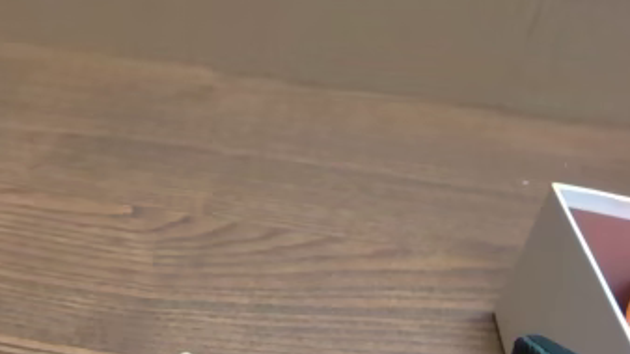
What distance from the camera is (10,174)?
397 millimetres

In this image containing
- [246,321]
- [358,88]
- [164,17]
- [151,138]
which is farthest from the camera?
[358,88]

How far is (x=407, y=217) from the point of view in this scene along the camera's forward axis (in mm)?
452

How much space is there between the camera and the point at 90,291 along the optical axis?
324 mm

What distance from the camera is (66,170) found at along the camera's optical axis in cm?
41.2

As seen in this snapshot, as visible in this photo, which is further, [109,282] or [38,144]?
[38,144]

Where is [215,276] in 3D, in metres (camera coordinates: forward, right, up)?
(0.356, -0.060, -0.059)

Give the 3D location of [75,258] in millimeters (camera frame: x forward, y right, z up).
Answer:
(343, -141, -48)

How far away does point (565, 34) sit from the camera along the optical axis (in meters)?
0.606

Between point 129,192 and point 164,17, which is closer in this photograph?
point 129,192

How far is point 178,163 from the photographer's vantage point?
45.1 centimetres

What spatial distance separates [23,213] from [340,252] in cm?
20.5

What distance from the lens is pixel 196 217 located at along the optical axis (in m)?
0.401

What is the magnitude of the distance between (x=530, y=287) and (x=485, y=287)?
0.216 ft

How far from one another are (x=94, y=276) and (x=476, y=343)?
0.713 feet

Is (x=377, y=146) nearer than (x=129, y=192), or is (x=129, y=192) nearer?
(x=129, y=192)

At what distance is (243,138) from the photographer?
50.1cm

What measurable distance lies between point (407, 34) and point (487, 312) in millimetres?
306

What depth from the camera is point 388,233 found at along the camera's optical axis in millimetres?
429

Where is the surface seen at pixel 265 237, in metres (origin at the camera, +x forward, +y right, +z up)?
(0.397, -0.033, -0.039)

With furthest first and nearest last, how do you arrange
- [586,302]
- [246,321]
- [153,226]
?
[153,226]
[246,321]
[586,302]

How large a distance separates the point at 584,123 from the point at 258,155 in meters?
0.357

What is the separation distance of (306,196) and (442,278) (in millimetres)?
109
